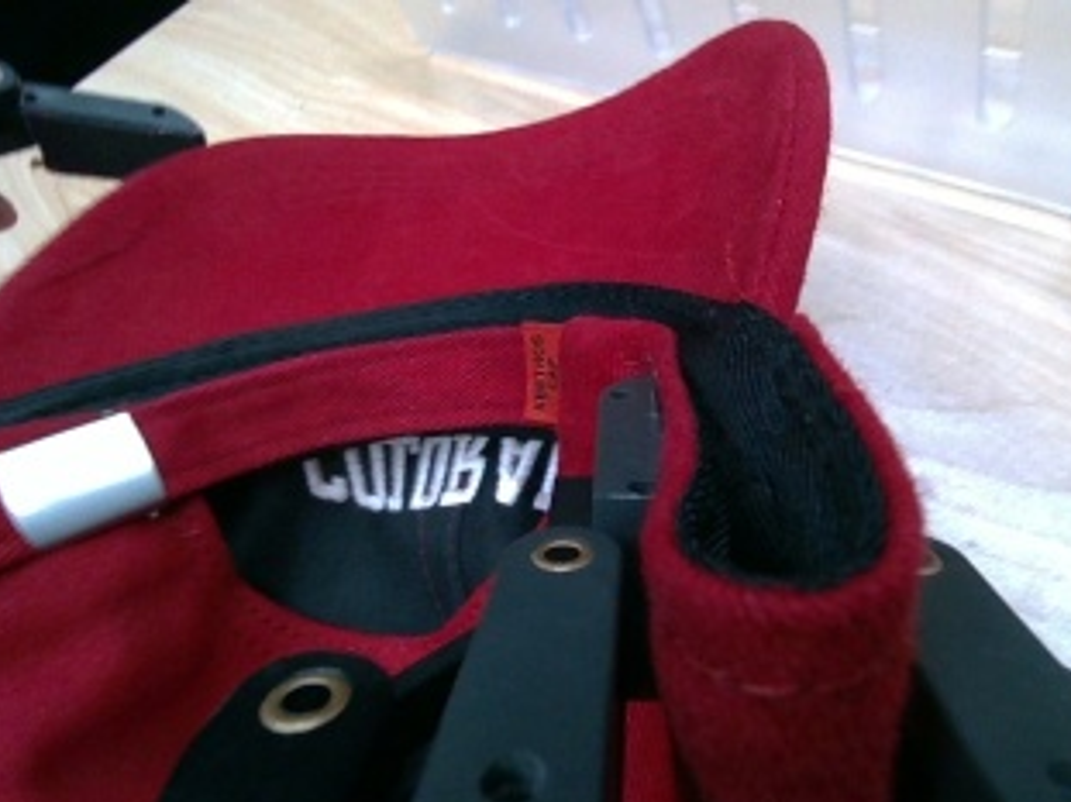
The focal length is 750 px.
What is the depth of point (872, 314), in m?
0.224
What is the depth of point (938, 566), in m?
0.079
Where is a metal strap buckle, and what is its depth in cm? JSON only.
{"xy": [80, 476], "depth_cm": 15.4}
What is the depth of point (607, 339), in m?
0.137
